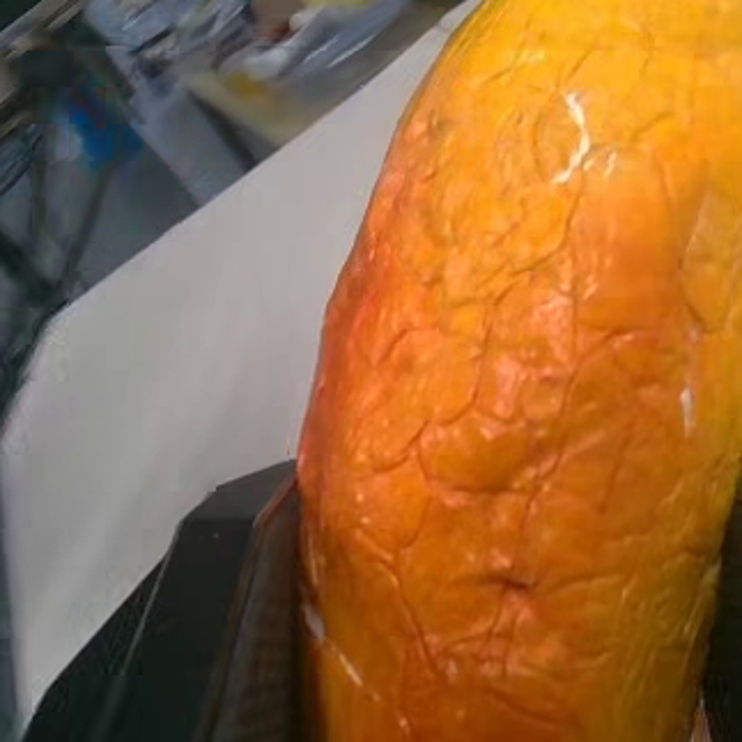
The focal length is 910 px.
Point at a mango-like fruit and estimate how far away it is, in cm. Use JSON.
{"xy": [561, 313], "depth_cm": 6.8}
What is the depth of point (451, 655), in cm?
7.0
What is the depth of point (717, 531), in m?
0.076
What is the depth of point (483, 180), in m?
0.071
